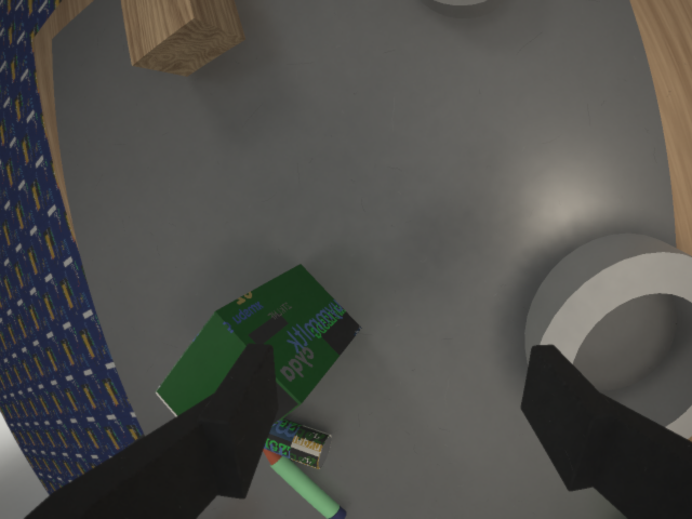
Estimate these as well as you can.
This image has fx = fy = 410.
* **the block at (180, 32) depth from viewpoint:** 18.4 cm
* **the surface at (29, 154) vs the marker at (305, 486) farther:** the surface at (29, 154)
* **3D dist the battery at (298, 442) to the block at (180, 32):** 25.8 cm
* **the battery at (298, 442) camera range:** 24.9 cm
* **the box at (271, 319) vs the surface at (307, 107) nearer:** the box at (271, 319)
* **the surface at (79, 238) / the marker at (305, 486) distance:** 28.6 cm
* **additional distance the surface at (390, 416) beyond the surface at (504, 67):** 6.7 cm
